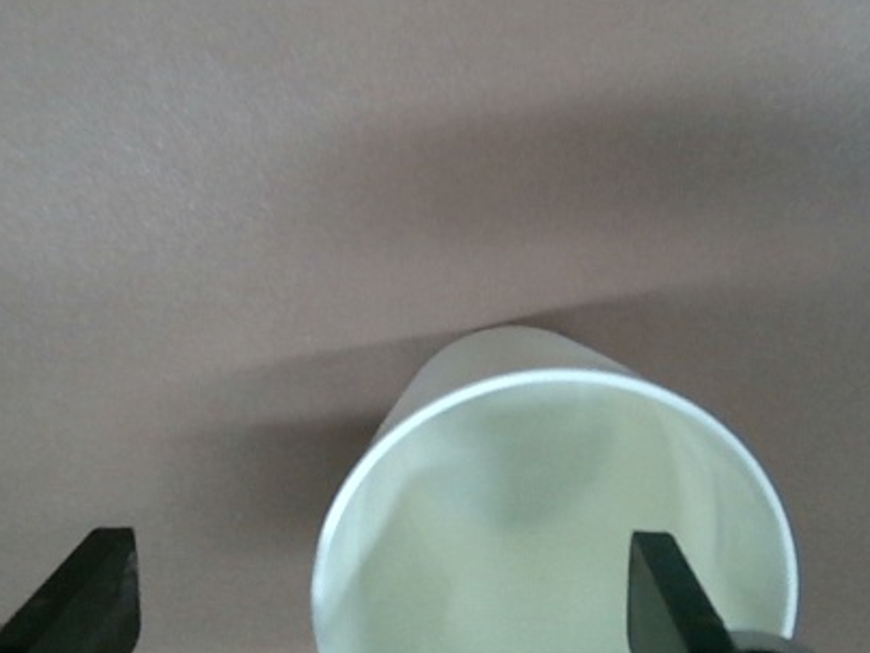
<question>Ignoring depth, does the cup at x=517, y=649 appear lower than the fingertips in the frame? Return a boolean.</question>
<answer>True.</answer>
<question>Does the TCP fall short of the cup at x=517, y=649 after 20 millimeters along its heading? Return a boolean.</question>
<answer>false</answer>
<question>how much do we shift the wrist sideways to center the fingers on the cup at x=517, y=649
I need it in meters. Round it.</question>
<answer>Around 0.03 meters to the right.</answer>
